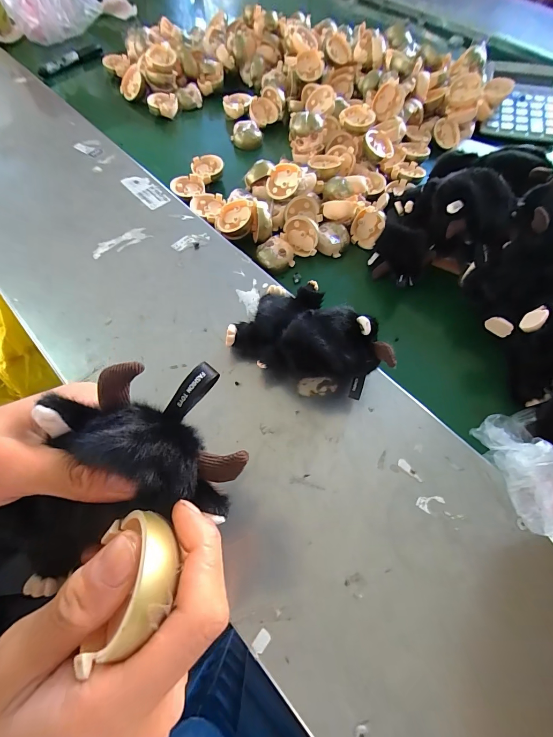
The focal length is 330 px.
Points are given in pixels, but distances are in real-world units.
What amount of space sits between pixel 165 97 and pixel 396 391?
1.993ft

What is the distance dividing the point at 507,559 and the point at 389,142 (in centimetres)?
54.1

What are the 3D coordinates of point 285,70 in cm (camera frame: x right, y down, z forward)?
(1.7, -53.5, 58.9)

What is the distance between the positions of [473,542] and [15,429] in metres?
0.319

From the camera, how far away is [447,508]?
27.2cm

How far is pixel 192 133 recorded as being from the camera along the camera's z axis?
569mm

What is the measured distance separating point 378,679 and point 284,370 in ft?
0.776

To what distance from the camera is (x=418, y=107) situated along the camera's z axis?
539mm

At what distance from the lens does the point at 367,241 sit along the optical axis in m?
0.441

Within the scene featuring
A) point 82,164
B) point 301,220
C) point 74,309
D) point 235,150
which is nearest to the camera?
point 74,309

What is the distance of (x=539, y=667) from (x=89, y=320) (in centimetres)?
47.9

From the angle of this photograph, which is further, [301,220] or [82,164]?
[82,164]

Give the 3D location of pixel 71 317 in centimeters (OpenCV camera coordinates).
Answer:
(-22.2, -5.5, 35.5)

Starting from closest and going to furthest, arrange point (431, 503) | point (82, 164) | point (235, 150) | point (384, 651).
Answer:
point (384, 651), point (431, 503), point (82, 164), point (235, 150)

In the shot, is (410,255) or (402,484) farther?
(410,255)

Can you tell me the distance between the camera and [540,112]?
22.62 inches

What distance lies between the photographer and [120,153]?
47.6 cm

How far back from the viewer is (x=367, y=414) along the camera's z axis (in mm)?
308

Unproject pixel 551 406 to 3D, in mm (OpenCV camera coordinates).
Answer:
(261, 36, 311)

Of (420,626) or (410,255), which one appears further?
(410,255)

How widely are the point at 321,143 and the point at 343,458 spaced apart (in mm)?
466

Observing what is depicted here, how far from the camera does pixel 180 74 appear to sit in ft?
1.878

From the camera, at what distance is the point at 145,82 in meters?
0.574
